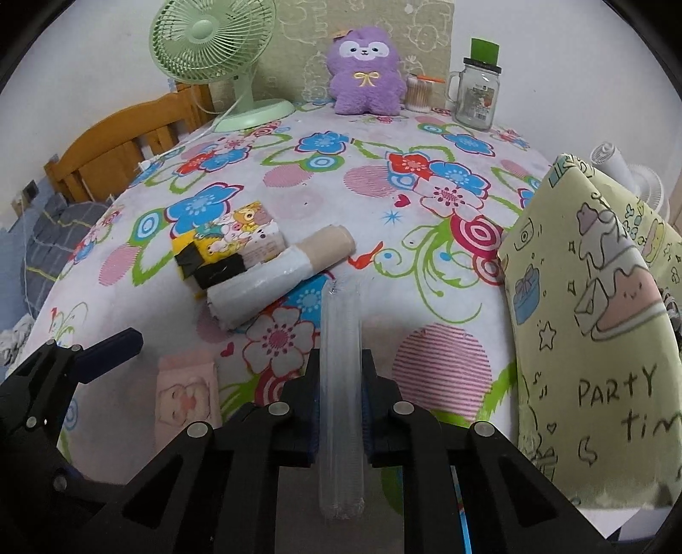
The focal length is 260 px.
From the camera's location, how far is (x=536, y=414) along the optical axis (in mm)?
85

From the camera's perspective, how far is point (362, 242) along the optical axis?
18.5 centimetres

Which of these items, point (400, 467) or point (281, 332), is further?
point (281, 332)

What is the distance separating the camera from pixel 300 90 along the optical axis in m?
0.466

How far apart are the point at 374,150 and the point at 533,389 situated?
0.969ft

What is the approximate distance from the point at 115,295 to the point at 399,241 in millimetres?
242

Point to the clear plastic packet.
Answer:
(341, 384)

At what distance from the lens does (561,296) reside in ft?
0.276

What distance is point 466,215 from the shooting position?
8.03 inches

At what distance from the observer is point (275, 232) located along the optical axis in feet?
0.531

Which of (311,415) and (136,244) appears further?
(136,244)

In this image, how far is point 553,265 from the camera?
0.092 metres

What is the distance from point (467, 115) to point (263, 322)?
0.487 meters

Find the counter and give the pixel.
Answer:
(299, 188)

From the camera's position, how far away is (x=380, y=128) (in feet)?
1.108

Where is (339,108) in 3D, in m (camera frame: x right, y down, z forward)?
(0.001, -0.325, 0.384)

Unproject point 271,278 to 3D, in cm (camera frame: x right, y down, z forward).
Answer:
(-3.9, -0.8, 14.9)

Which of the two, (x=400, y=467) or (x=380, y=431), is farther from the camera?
(x=400, y=467)

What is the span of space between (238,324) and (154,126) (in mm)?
724
